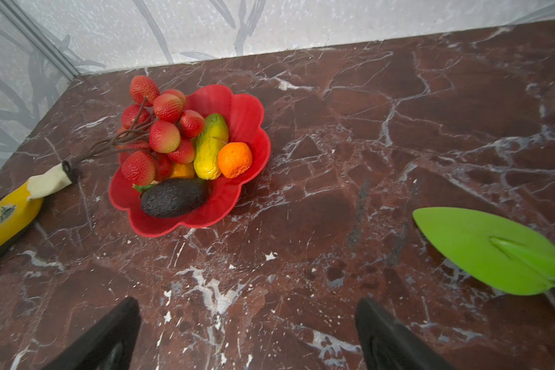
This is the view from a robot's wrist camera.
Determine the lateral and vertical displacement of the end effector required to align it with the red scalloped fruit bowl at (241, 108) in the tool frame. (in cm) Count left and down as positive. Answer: 0.2, -2.4
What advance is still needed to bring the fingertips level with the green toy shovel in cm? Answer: 8.7
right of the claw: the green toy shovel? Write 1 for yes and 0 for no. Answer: 1
